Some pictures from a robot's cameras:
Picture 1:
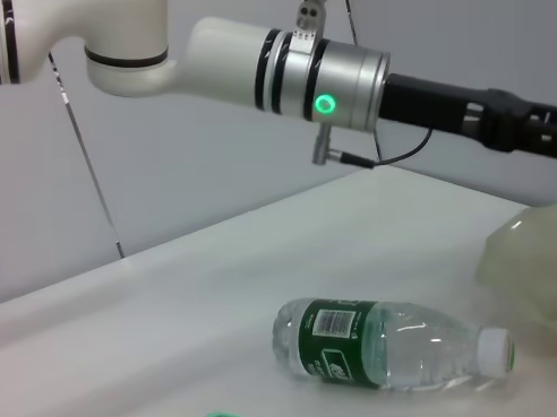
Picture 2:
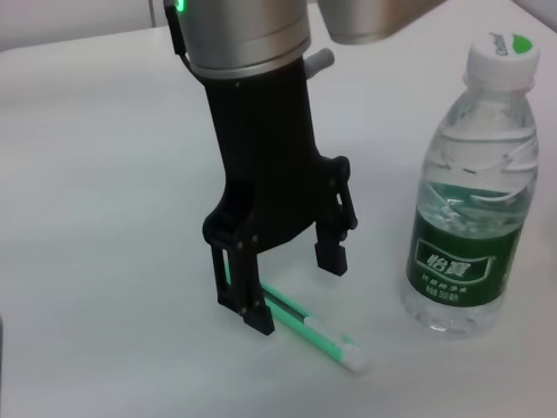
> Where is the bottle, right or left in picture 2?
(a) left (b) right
(b) right
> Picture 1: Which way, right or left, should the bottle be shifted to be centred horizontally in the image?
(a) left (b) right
(a) left
